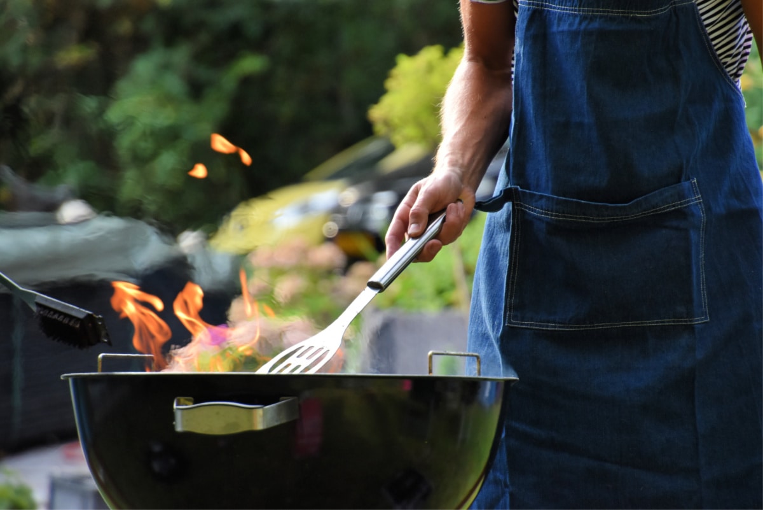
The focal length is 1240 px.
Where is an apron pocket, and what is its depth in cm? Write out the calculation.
Position in the image: (606, 260)
Opposite edges: (508, 268), (702, 254)
Size in the image = √((702 - 508)² + (268 - 254)²) = 195 px
Physical size ≈ 26.9 cm
Distance = focal length · physical size / size in the image = 1240 · 26.9 / 195 = 171.1 cm
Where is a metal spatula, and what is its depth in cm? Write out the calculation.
Position in the image: (336, 330)
Opposite edges: (257, 372), (443, 219)
Size in the image = √((443 - 257)² + (372 - 219)²) = 241 px
Physical size ≈ 30.2 cm
Distance = focal length · physical size / size in the image = 1240 · 30.2 / 241 = 155.4 cm
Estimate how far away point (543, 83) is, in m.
1.771
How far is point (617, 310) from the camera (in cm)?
170.5
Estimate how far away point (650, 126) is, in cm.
171.5
